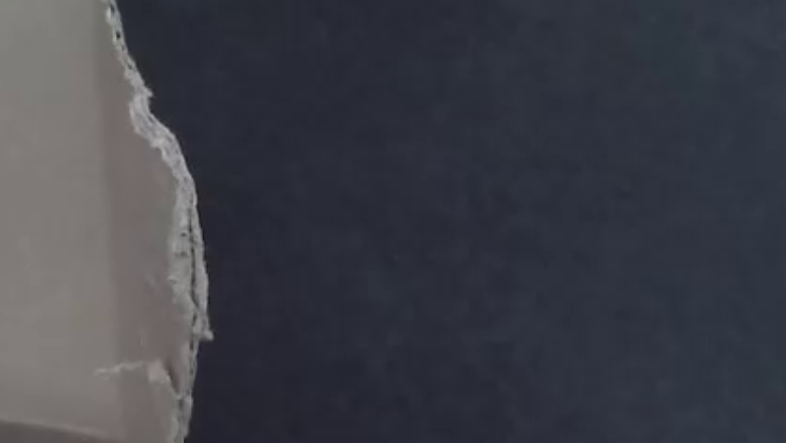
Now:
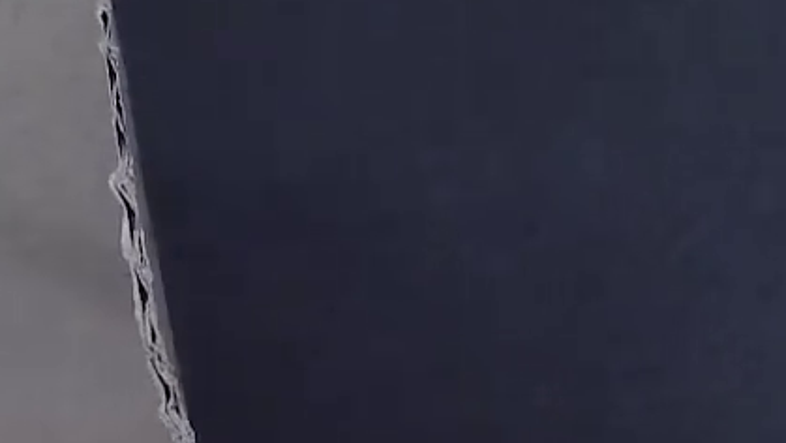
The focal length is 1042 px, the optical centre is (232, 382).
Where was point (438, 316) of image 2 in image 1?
[307, 284]
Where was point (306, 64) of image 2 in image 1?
[201, 96]
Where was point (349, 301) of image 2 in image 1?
[233, 274]
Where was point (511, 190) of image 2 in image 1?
[370, 189]
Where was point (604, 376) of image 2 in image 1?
[449, 326]
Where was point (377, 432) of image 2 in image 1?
[257, 373]
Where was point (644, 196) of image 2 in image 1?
[484, 191]
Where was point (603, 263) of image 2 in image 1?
[447, 242]
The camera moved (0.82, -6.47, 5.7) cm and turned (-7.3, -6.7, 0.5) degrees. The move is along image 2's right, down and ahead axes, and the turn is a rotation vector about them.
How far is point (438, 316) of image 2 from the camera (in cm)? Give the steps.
Same point in image 1: (307, 284)
Lens distortion: small
Without the rotation = (307, 284) rotated by (7.3, 6.7, -0.5) degrees = (433, 144)
Shift in y = 144 − 316 = -172 px
Pixels from centre = 144 − 382 = -238 px
Depth = (focal length × move down − pixels from centre × move ahead) / shift = (1042 × (-6.47) − (-238) × 5.7) / (-172) = (-6741.74 − (-1356.6)) / (-172) = -5385.14 / (-172) = 31.3 cm
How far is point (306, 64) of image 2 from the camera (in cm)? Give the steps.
Same point in image 1: (201, 96)
Lens distortion: too large to triangulate
Depth by eye ≈ 36.2 cm
